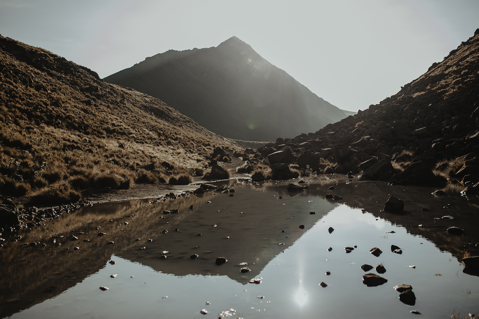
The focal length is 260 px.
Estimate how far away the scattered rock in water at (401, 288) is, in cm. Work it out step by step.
Endpoints: (395, 289), (410, 285)
True span ≈ 27.3 cm
Apparent span = sqrt((410 - 395)^2 + (289 - 285)^2) = 16 px
Depth = focal length * true span / apparent span = 260 * 27.3 / 16 = 443.6 cm
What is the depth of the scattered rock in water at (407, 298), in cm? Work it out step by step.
Endpoints: (399, 298), (416, 298)
True span ≈ 26.4 cm
Apparent span = 416 - 399 = 17 px
Depth = focal length * true span / apparent span = 260 * 26.4 / 17 = 403.8 cm
